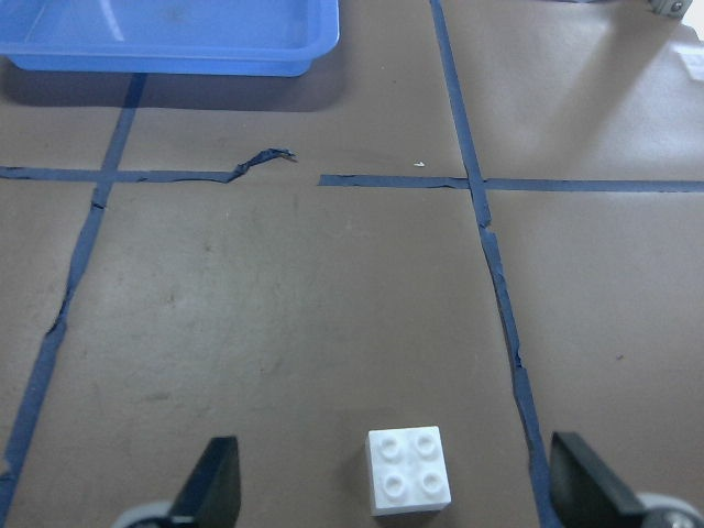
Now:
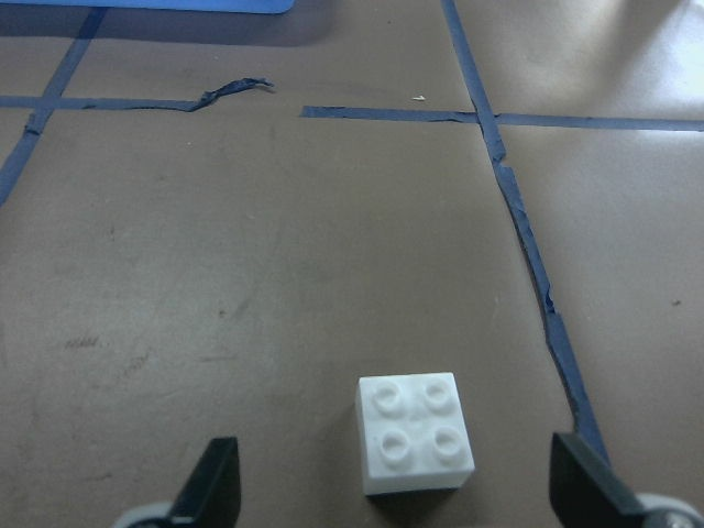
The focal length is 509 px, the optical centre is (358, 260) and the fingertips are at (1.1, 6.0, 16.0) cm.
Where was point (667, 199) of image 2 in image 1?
[622, 261]
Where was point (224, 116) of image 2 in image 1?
[255, 186]
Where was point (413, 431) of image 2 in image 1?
[407, 473]
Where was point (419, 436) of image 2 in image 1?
[412, 476]
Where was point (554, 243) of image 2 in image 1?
[526, 304]
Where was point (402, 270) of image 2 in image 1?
[401, 330]
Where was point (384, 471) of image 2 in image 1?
[386, 503]
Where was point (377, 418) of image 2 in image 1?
[381, 463]
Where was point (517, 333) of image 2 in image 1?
[490, 386]
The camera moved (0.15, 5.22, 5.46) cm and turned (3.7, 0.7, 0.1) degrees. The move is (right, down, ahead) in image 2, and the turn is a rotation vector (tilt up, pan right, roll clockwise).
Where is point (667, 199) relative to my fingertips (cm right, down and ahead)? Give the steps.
Same point in image 1: (622, 261)
Lens distortion: small
Without the rotation = (622, 261) rotated by (-3.7, -0.7, -0.1) degrees = (615, 293)
Shift in y = 293 - 199 = 94 px
Pixels from centre = 293 - 260 = 33 px
Depth = (focal length · move down - pixels from centre · move ahead) / shift = (509 · 5.22 - 33 · 5.46) / 94 = (2656.98 - 180.18) / 94 = 2476.8 / 94 = 26.3 cm
Right of the camera = (x - centre x) · depth / focal length = (667 - 358) · 26.3 / 509 = 16.0 cm
Down from the camera = (y - centre y) · depth / focal length = (199 - 260) · 26.3 / 509 = -3.2 cm
Offset = (right, down, depth) - fingertips = (16.0, -3.2, 26.3) - (1.1, 6.0, 16.0) = (14.9, -9.2, 10.3) cm
Between the fingers? no
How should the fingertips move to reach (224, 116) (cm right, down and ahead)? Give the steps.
Same point in image 1: (255, 186)
Lens distortion: small
Without the rotation = (255, 186) rotated by (-3.7, -0.7, -0.1) degrees = (249, 219)
Shift in y = 219 - 116 = 103 px
Pixels from centre = 219 - 260 = -41 px
Depth = (focal length · move down - pixels from centre · move ahead) / shift = (509 · 5.22 - (-41) · 5.46) / 103 = (2656.98 - (-223.86)) / 103 = 2880.84 / 103 = 28.0 cm
Right of the camera = (x - centre x) · depth / focal length = (224 - 358) · 28.0 / 509 = -7.4 cm
Down from the camera = (y - centre y) · depth / focal length = (116 - 260) · 28.0 / 509 = -7.9 cm
Offset = (right, down, depth) - fingertips = (-7.4, -7.9, 28.0) - (1.1, 6.0, 16.0) = (-8.5, -13.9, 12.0) cm
Between the fingers? no
